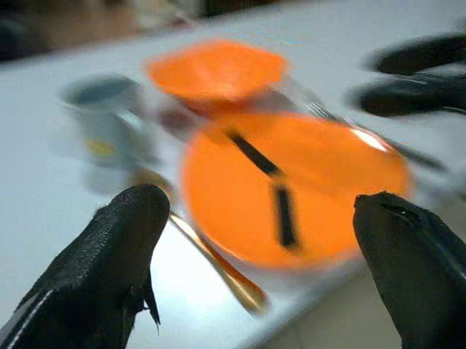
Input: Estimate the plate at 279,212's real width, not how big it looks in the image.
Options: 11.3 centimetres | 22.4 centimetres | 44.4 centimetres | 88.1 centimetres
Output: 22.4 centimetres
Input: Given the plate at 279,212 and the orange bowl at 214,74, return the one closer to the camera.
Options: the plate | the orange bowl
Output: the plate
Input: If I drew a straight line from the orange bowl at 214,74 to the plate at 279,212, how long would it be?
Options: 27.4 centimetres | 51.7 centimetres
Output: 27.4 centimetres
